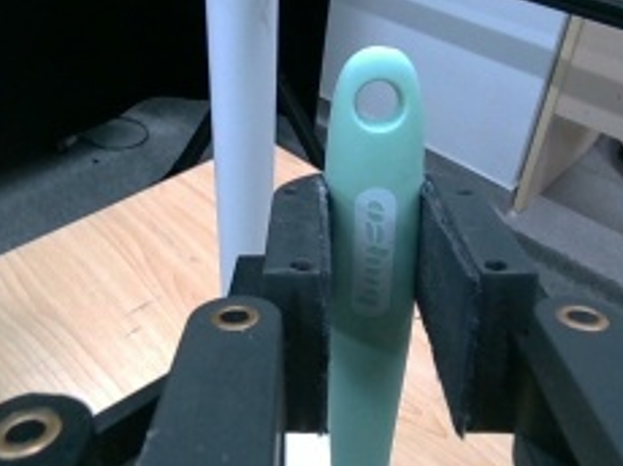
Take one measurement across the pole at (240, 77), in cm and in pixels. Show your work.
Physical size ≈ 1.8 cm
Opposite edges: (209, 77), (274, 77)
Size in the image = 274 − 209 = 65 px
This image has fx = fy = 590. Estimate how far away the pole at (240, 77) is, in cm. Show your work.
Distance from the camera = focal length × physical size / size in the image = 590 × 1.8 / 65 = 16.3 cm
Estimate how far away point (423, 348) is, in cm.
51.1
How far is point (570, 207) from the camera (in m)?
1.74
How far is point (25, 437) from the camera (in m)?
0.06
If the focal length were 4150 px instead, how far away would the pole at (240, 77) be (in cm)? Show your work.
Distance from the camera = focal length × physical size / size in the image = 4150 × 1.8 / 65 = 114.9 cm
